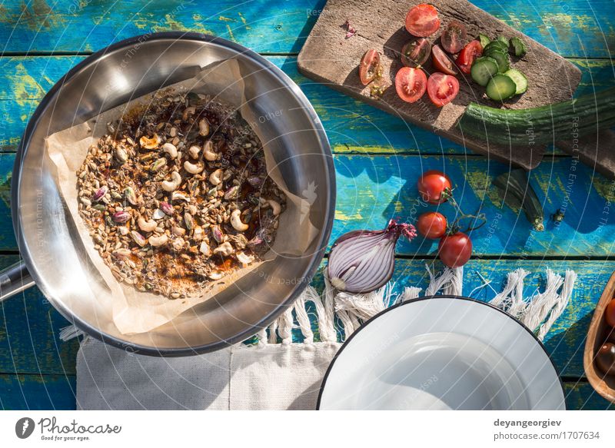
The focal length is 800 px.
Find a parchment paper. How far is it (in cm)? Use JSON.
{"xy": [91, 130], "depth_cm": 82.5}
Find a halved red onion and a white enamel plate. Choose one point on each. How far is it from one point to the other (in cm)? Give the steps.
Halved red onion: pixel (366, 257), depth ≈ 83.6 cm
White enamel plate: pixel (443, 363), depth ≈ 81.9 cm
Gap in the image plane ≈ 13.2 cm
Depth gap = 83.6 − 81.9 = 1.7 cm
Total distance = √(gap in the image plane² + depth gap²) = √(13.2² + 1.7²) = 13.3 cm
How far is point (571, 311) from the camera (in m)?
0.861
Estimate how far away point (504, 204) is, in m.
0.856
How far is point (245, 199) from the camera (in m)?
0.834
